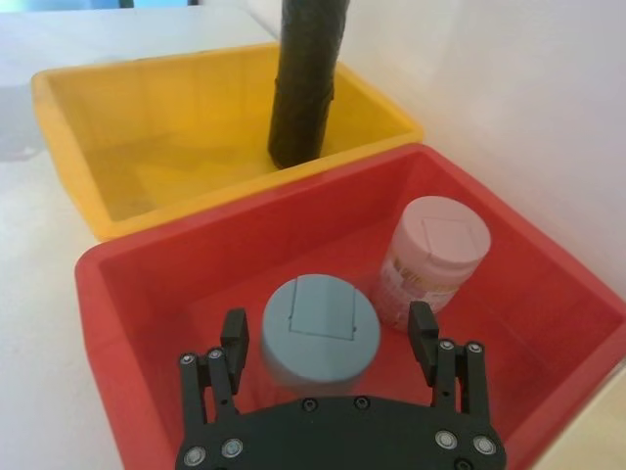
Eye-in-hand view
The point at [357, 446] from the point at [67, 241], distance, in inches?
9.8 in
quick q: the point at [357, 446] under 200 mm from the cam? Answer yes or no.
Yes
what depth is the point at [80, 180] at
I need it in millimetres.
211 mm
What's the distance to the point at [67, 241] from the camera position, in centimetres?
26.1 cm
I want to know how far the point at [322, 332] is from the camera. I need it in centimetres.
15.3 cm
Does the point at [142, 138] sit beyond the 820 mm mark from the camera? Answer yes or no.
No
